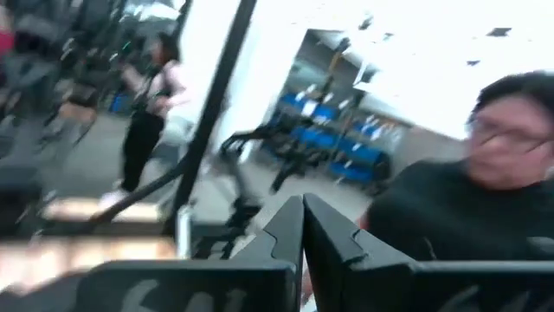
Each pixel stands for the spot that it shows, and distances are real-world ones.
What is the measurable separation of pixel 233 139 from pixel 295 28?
2.851 metres

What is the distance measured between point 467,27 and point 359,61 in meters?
1.479

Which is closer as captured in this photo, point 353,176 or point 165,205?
point 165,205

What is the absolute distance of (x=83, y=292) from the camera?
0.035m

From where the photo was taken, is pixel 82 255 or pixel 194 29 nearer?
pixel 82 255

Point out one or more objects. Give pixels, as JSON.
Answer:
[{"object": "person", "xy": [485, 173]}]

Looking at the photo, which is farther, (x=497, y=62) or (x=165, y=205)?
(x=497, y=62)

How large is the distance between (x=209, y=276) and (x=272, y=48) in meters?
3.712

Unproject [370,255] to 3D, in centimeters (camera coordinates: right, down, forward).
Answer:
(2.0, 2.1, 6.0)

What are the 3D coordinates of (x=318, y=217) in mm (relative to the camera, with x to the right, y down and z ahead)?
(12, 18, 83)

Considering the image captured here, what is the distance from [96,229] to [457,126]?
444.3 centimetres

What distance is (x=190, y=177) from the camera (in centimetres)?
79.6

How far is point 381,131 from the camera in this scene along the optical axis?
4.371m

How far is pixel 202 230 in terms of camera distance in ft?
3.075

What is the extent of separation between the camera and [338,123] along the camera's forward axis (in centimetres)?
445.1

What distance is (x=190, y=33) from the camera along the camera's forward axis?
303.5cm

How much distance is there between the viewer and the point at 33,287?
530 mm

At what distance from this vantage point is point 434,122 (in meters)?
4.070
